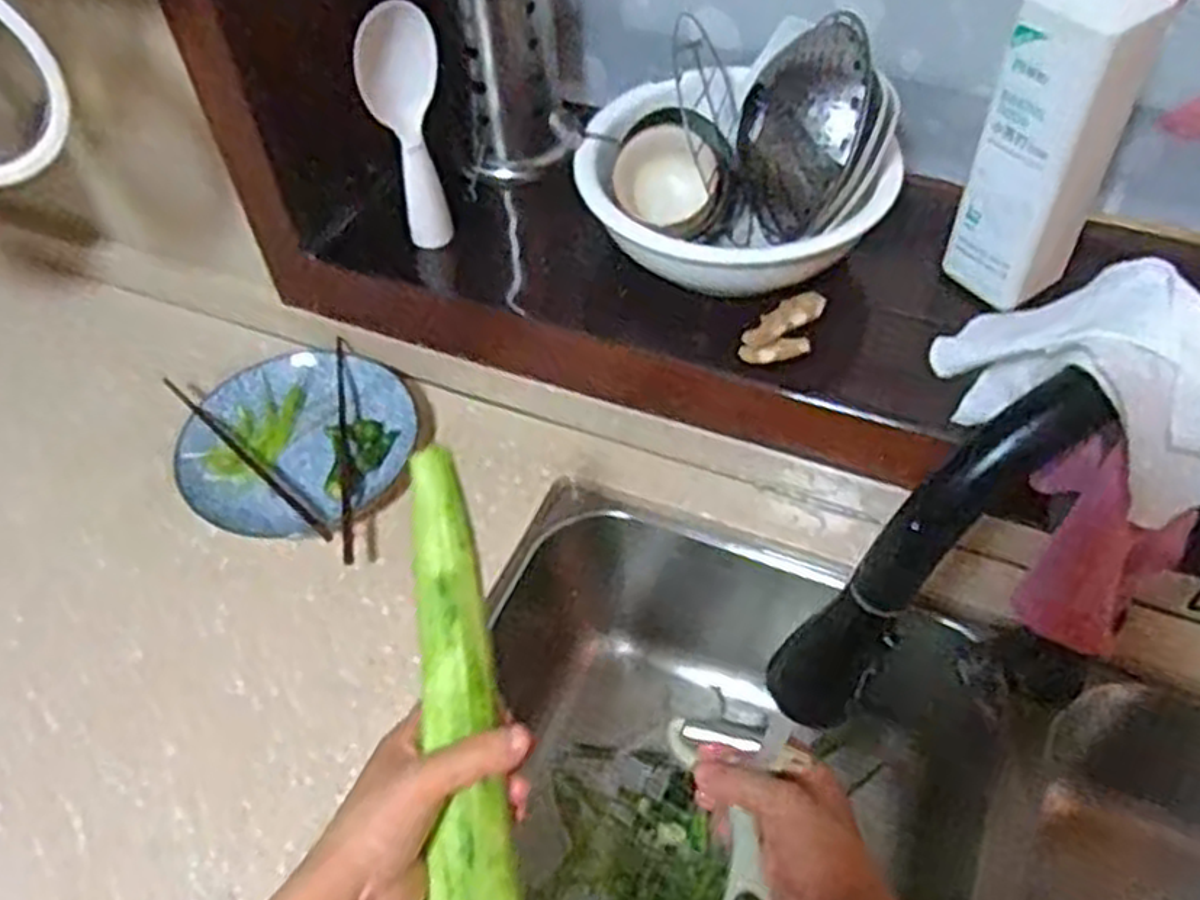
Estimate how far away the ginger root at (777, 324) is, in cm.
73.1
